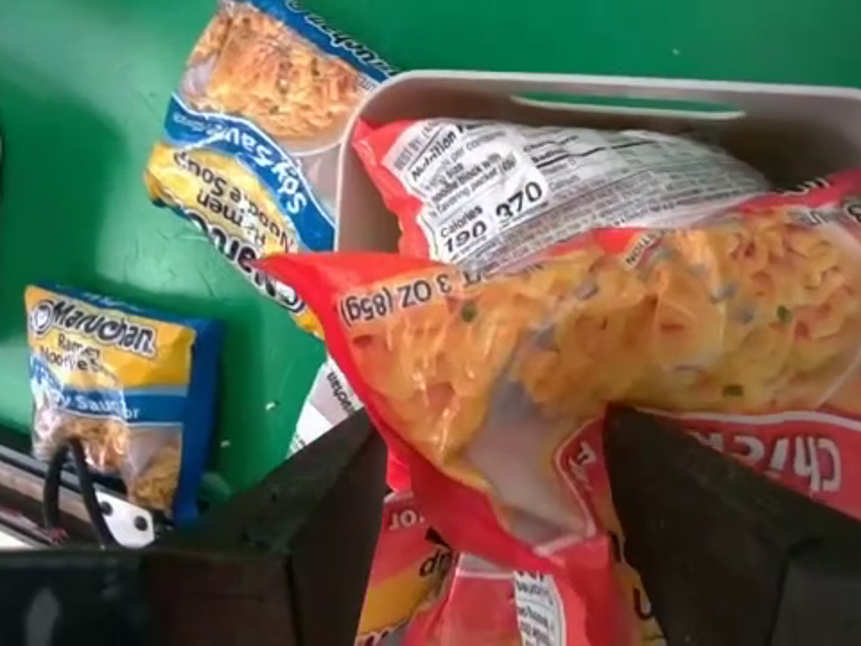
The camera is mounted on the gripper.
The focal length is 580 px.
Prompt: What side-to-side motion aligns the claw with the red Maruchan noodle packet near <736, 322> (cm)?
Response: right 4.0 cm

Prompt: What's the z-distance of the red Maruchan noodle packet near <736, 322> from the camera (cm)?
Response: 10.0 cm

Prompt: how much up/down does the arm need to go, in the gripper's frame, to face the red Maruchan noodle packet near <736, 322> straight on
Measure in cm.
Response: up 2.2 cm

